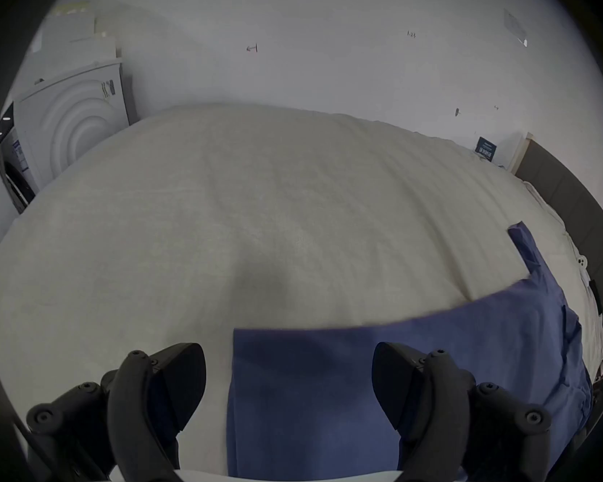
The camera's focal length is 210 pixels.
The z-distance from the camera to the spot at (326, 209) is 230 mm.
The depth at the spot at (189, 267) is 157 mm.
Looking through the camera, the spot at (230, 323) is about 131 mm away.
For the spot at (144, 292) versus the spot at (149, 214), closer to the camera is the spot at (144, 292).
